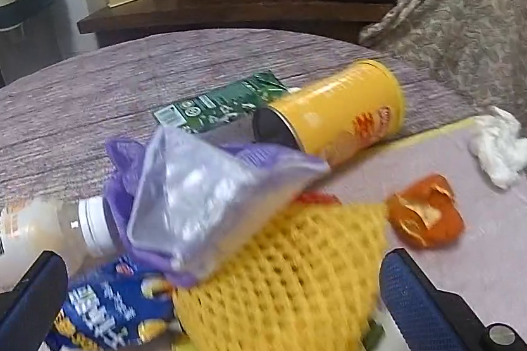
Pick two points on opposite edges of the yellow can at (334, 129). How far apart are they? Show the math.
Actual span: about 6.5 cm
Endpoints: (313, 82), (349, 160)
Span in pixels = sqrt((349 - 313)^2 + (160 - 82)^2) = 86 px
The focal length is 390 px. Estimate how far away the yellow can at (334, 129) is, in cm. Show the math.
Distance = focal length * actual span / span in pixels = 390 * 6.5 / 86 = 29.5 cm
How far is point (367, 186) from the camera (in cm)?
28.6
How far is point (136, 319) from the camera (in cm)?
17.7
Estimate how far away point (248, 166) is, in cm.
16.2
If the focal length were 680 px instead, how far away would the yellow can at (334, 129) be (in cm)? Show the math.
Distance = focal length * actual span / span in pixels = 680 * 6.5 / 86 = 51.4 cm
